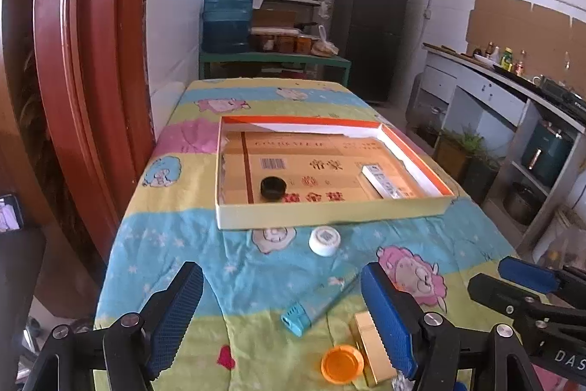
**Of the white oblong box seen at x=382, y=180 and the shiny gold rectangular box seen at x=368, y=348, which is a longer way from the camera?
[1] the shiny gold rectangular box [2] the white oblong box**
[2] the white oblong box

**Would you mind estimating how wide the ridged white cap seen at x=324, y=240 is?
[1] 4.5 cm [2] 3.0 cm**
[2] 3.0 cm

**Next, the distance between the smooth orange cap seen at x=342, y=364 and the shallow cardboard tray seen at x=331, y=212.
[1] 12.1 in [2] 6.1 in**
[2] 6.1 in

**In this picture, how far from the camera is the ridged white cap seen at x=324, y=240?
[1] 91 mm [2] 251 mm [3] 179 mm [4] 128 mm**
[2] 251 mm

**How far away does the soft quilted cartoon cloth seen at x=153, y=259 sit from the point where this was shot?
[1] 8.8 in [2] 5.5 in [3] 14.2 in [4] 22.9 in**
[1] 8.8 in

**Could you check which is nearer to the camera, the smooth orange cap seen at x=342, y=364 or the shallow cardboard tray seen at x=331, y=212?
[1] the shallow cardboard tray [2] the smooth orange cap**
[2] the smooth orange cap

